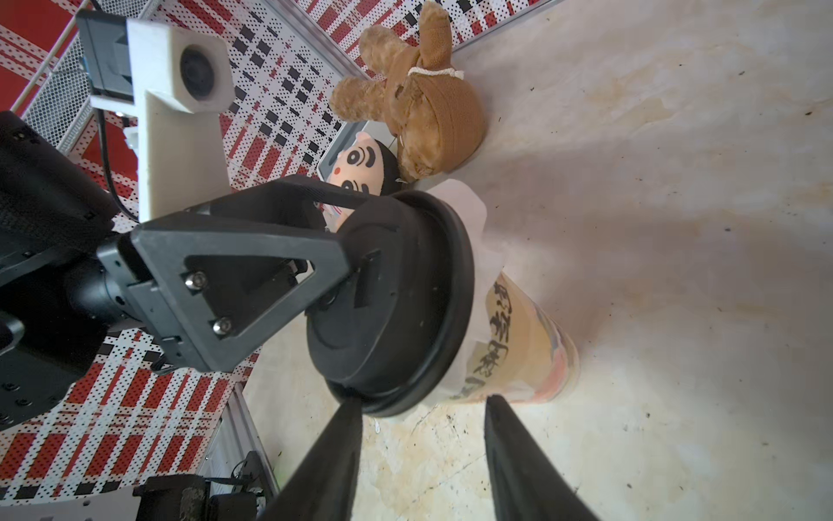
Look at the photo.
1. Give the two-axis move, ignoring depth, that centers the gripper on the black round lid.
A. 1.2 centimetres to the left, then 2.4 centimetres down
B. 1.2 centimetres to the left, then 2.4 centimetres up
B
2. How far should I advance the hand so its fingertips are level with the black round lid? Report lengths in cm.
1.6 centimetres
